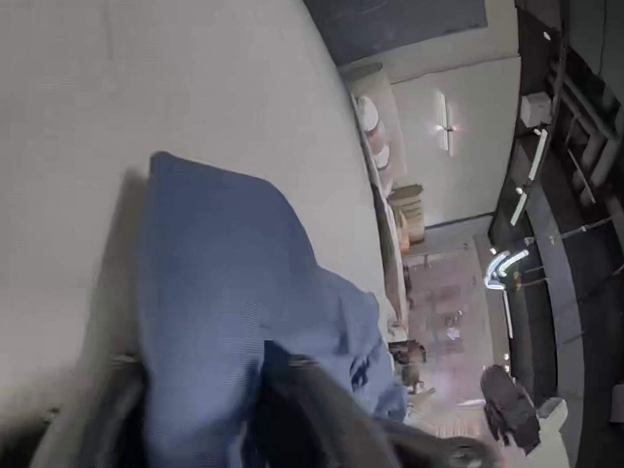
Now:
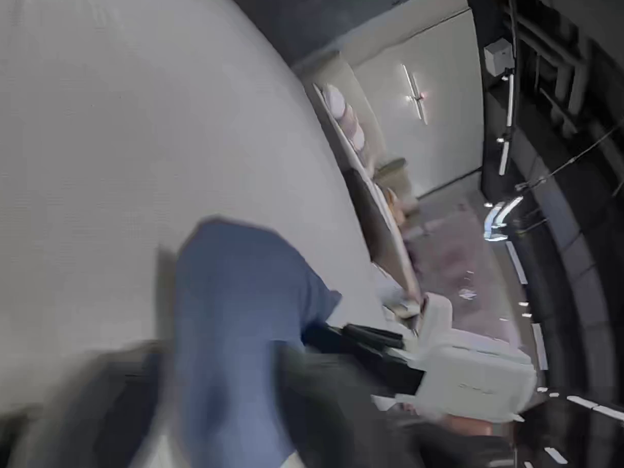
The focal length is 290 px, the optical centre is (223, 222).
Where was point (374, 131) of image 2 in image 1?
[399, 152]
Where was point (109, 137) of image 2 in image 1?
[181, 79]
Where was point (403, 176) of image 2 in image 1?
[417, 203]
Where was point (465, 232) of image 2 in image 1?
[465, 273]
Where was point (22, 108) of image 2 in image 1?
[101, 22]
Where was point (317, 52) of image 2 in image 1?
[361, 61]
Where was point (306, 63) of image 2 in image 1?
[347, 69]
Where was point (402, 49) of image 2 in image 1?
[444, 78]
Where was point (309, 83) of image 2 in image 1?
[348, 89]
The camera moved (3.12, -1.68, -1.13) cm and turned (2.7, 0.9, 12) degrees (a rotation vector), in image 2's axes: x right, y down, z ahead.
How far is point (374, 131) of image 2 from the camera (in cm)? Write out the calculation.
In image 1: (399, 152)
Lens distortion: too large to triangulate
Depth ≈ 340.0 cm
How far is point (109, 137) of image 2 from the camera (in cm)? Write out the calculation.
In image 1: (181, 79)
Lens distortion: too large to triangulate
Depth ≈ 18.4 cm
